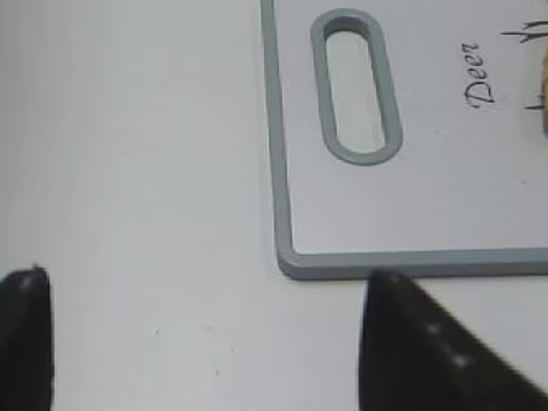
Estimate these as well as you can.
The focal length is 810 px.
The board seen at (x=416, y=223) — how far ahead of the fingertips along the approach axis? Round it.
The along-axis distance from the fingertips to the board seen at (x=416, y=223) works out to 24 centimetres.

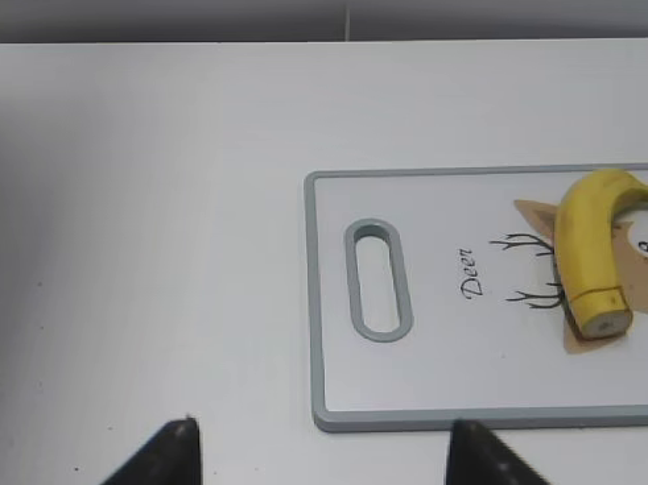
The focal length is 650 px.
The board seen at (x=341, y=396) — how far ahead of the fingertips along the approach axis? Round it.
The along-axis distance from the fingertips to the board seen at (x=341, y=396) works out to 24 centimetres.

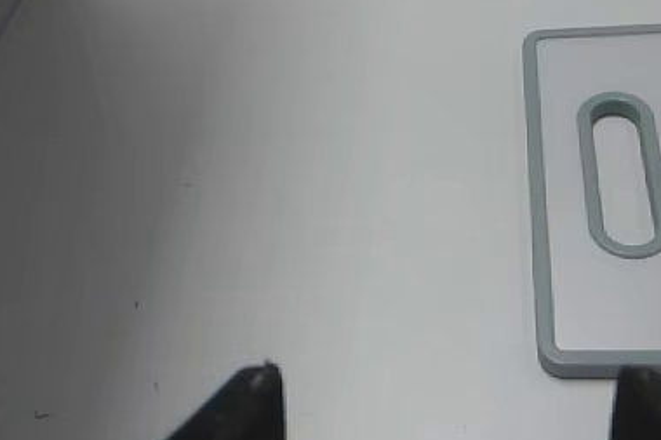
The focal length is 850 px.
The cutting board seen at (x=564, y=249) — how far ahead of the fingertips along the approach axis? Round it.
The along-axis distance from the fingertips to the cutting board seen at (x=564, y=249) works out to 28 centimetres.

